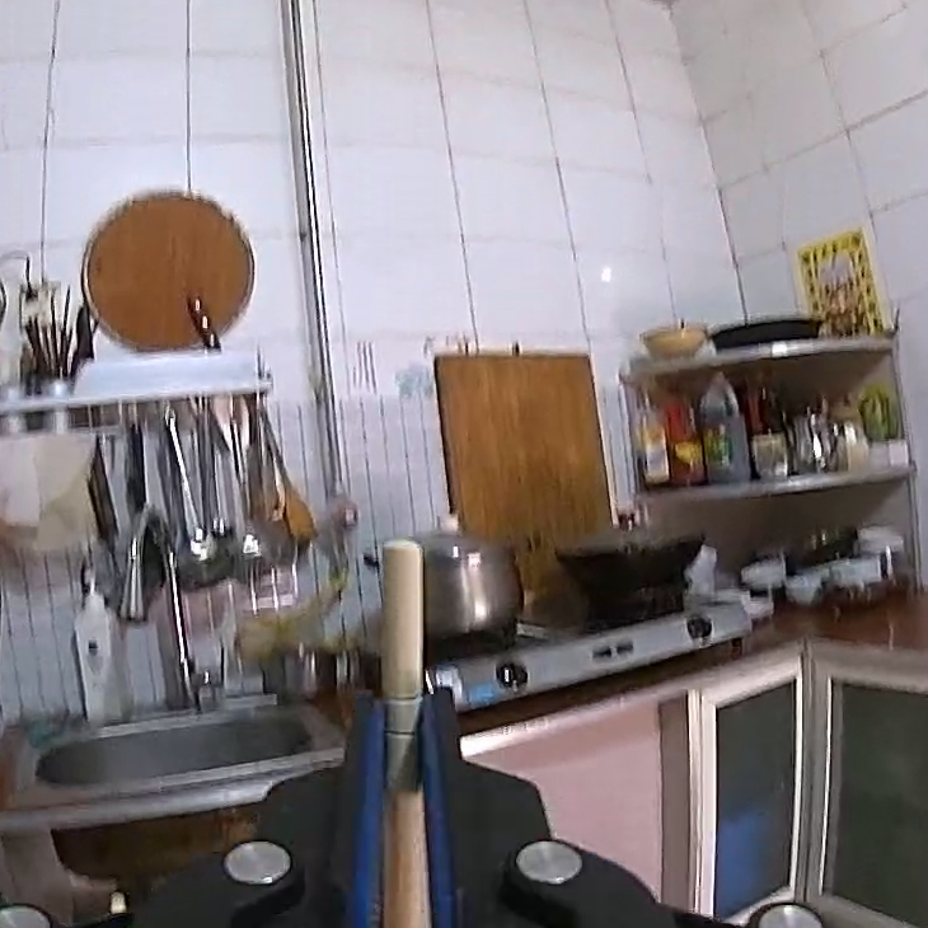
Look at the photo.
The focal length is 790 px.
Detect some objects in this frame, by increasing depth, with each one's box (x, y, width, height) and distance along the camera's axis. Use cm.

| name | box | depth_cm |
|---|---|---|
| metal sink | [34, 702, 311, 122] | 111.6 |
| gas stove | [427, 603, 324, 106] | 127.1 |
| silver cooking pot | [413, 517, 111, 124] | 134.8 |
| white soap bottle | [74, 568, 56, 154] | 142.8 |
| black wok | [557, 526, 146, 91] | 148.1 |
| round wooden cutting board | [83, 192, 171, 159] | 153.7 |
| rectangular wooden cutting board | [435, 352, 176, 265] | 183.6 |

